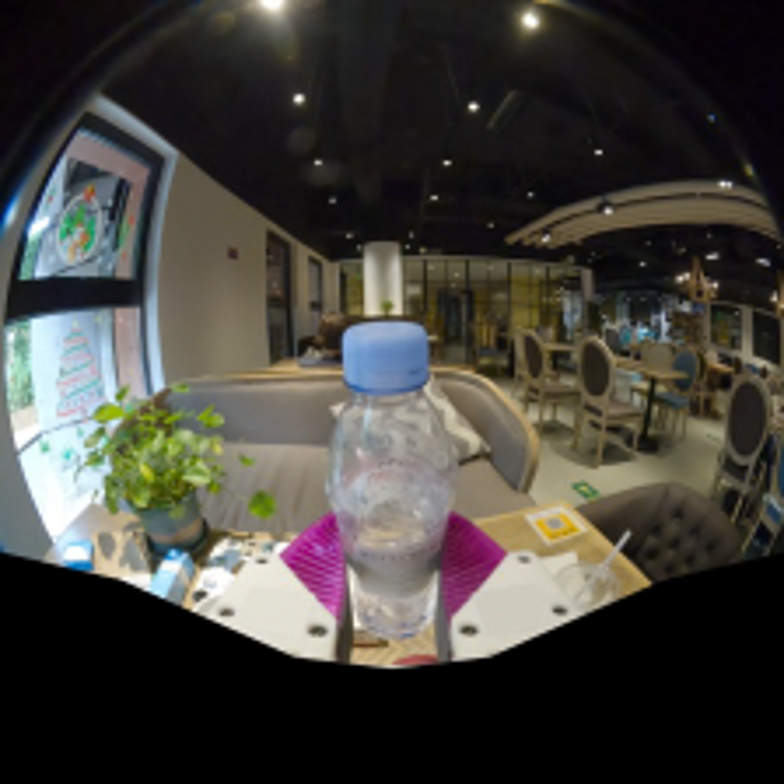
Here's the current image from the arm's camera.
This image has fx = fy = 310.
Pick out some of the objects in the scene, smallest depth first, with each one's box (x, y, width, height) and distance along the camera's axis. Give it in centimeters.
1. clear plastic cup: [556, 564, 64, 48]; 23.0 cm
2. yellow square card: [525, 508, 59, 38]; 49.8 cm
3. patterned cushion: [329, 378, 161, 84]; 117.7 cm
4. grey sofa: [161, 368, 378, 168]; 138.2 cm
5. wooden dining chair: [570, 336, 74, 130]; 195.2 cm
6. wooden dining chair: [522, 329, 56, 101]; 268.1 cm
7. wooden dining chair: [472, 318, 36, 56]; 600.3 cm

